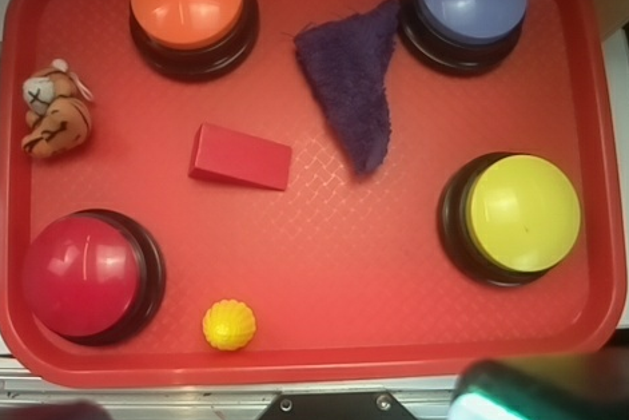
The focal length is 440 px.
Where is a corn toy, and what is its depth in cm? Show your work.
Location: (230, 324)
Endpoints: (202, 325), (255, 325)
Size in pixels = 255 − 202 = 53 px
Actual size ≈ 3.2 cm
Depth = focal length × actual size / size in pixels = 440 × 3.2 / 53 = 26.6 cm
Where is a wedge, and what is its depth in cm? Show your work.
Location: (241, 159)
Endpoints: (192, 149), (288, 166)
Size in pixels = √((288 − 192)² + (166 − 149)²) = 97 px
Actual size ≈ 6.1 cm
Depth = focal length × actual size / size in pixels = 440 × 6.1 / 97 = 27.7 cm
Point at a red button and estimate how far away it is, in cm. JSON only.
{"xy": [87, 276], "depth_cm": 25.2}
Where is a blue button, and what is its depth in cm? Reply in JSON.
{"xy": [470, 0], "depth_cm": 25.4}
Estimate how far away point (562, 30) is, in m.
0.292
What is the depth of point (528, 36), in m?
0.291
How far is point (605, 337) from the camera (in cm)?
27.7
